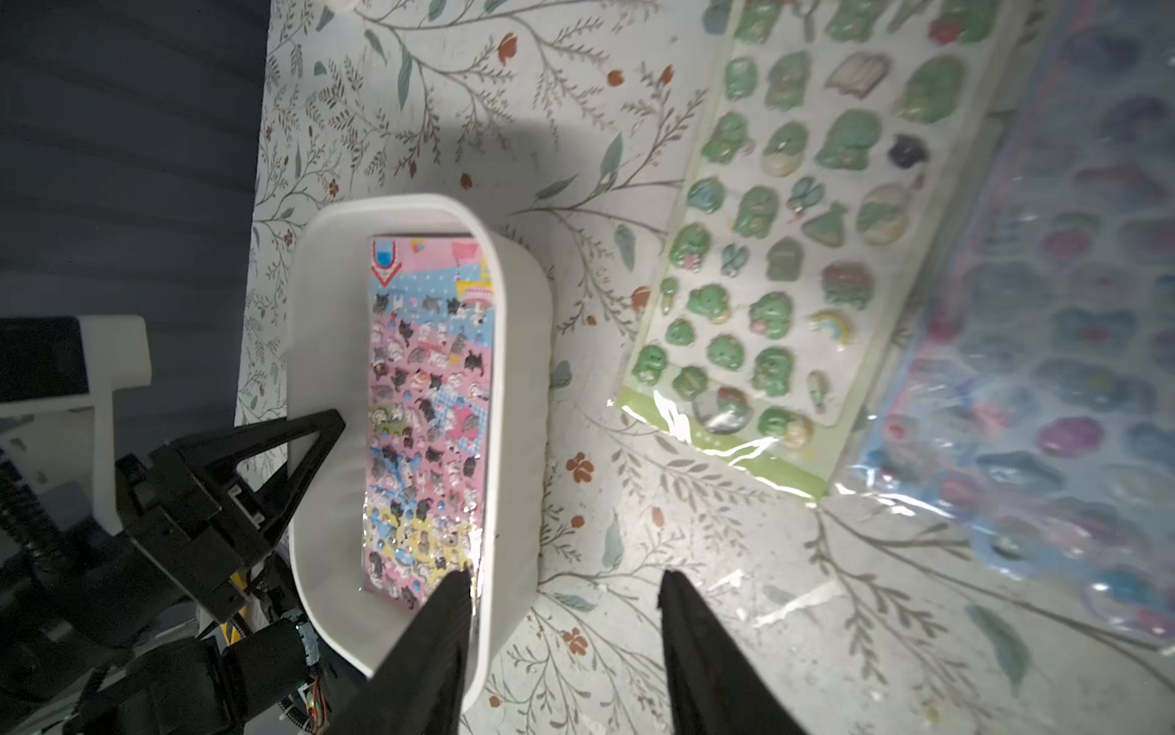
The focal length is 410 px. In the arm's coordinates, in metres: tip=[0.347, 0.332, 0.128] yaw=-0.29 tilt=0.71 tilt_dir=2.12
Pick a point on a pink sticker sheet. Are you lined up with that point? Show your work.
Pink sticker sheet: at (430, 356)
Spot straight below the gripper: (705, 476)
Error right in the picture ≈ -0.151 m
Error up in the picture ≈ 0.051 m
Picture right, in the arm's axes = (cos(yaw), sin(yaw)) = (cos(-0.29), sin(-0.29)) = (0.958, -0.286)
Picture up, in the arm's axes = (-sin(yaw), cos(yaw)) = (0.286, 0.958)
Move = error right × picture right + error up × picture up = -0.151 × (0.958, -0.286) + 0.051 × (0.286, 0.958) = (-0.130, 0.092) m
Target = tip + move = (0.347, 0.332) + (-0.130, 0.092) = (0.217, 0.424) m
Distance to move = √((-0.130)² + 0.092²) = 0.159 m
Lined up (within 0.02 m)? 0.159 ≥ 0.02, so no
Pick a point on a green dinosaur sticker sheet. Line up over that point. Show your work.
Green dinosaur sticker sheet: at (854, 87)
Spot straight below the gripper: (705, 476)
Error right in the picture ≈ 0.057 m
Error up in the picture ≈ 0.145 m
Picture right, in the arm's axes = (cos(yaw), sin(yaw)) = (cos(-0.29), sin(-0.29)) = (0.958, -0.286)
Picture up, in the arm's axes = (-sin(yaw), cos(yaw)) = (0.286, 0.958)
Move = error right × picture right + error up × picture up = 0.057 × (0.958, -0.286) + 0.145 × (0.286, 0.958) = (0.096, 0.123) m
Target = tip + move = (0.347, 0.332) + (0.096, 0.123) = (0.443, 0.455) m
Distance to move = √(0.096² + 0.123²) = 0.156 m
Lined up to begin with (within 0.02 m)? 0.156 ≥ 0.02, so no
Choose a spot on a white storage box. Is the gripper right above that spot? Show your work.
White storage box: at (361, 621)
Spot straight below the gripper: (705, 476)
Error right in the picture ≈ -0.204 m
Error up in the picture ≈ -0.109 m
Picture right, in the arm's axes = (cos(yaw), sin(yaw)) = (cos(-0.29), sin(-0.29)) = (0.958, -0.286)
Picture up, in the arm's axes = (-sin(yaw), cos(yaw)) = (0.286, 0.958)
Move = error right × picture right + error up × picture up = -0.204 × (0.958, -0.286) + (-0.109) × (0.286, 0.958) = (-0.227, -0.046) m
Target = tip + move = (0.347, 0.332) + (-0.227, -0.046) = (0.120, 0.286) m
Distance to move = √((-0.227)² + (-0.046)²) = 0.232 m
Lined up (within 0.02 m)? 0.232 ≥ 0.02, so no
